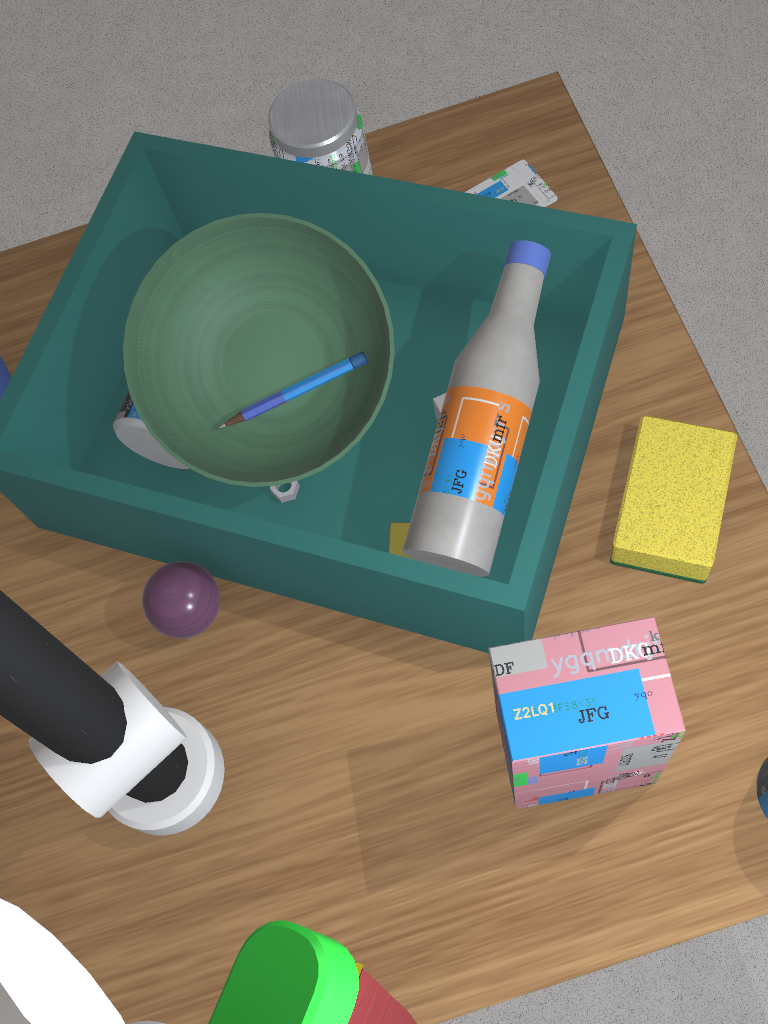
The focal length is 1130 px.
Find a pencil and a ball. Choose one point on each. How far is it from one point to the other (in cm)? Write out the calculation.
Pencil: at (298, 389), depth ~ 82.7 cm
Ball: at (181, 599), depth ~ 80.3 cm
Gap in the image plane ~ 17.2 cm
Depth gap = 82.7 - 80.3 = 2.4 cm
Total distance = sqrt(gap in the image plane**2 + depth gap**2) = sqrt(17.2**2 + 2.4**2) = 17.4 cm
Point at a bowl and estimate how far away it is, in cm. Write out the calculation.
Pixel: (255, 343)
Opposite edges: (197, 471), (319, 228)
Size in pixels = sqrt((319 - 197)**2 + (471 - 228)**2) = 272 px
Physical size ~ 19.1 cm
Depth = focal length * physical size / size in pixels = 1130 * 19.1 / 272 = 79.3 cm
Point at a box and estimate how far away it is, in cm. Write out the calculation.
Pixel: (585, 711)
Opposite edges: (500, 729), (675, 696)
Size in pixels = sqrt((675 - 500)**2 + (729 - 696)**2) = 178 px
Physical size ~ 9.8 cm
Depth = focal length * physical size / size in pixels = 1130 * 9.8 / 178 = 62.2 cm
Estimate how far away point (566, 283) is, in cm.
87.2
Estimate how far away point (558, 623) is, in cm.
81.9
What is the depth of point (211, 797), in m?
0.781
